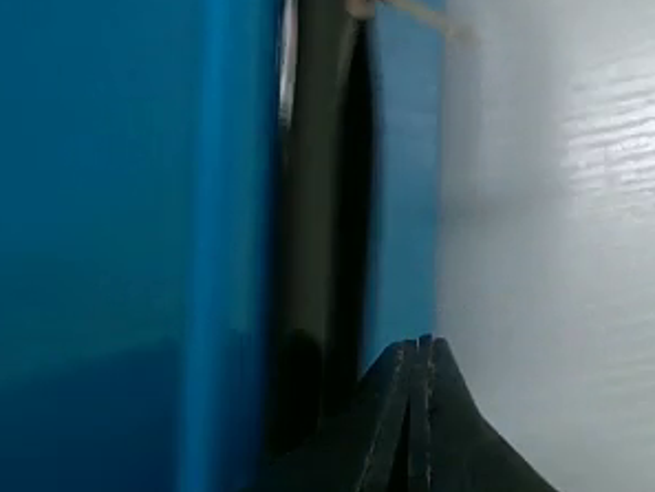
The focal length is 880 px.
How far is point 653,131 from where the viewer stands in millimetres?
236

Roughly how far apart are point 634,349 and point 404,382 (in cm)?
13.5

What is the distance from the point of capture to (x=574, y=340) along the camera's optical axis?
0.24 metres

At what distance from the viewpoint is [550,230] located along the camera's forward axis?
0.808ft

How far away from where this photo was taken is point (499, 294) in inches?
9.89

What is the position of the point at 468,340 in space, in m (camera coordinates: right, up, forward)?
(0.042, -0.028, 0.254)

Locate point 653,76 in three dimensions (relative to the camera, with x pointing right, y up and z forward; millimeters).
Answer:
(93, 48, 237)

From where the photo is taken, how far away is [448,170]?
261 millimetres

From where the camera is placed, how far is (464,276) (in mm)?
256

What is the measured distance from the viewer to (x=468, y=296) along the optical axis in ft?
0.84

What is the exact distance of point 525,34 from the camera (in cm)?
25.4

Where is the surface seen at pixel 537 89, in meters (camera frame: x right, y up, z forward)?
(0.062, 0.046, 0.251)

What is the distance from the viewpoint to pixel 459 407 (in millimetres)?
108
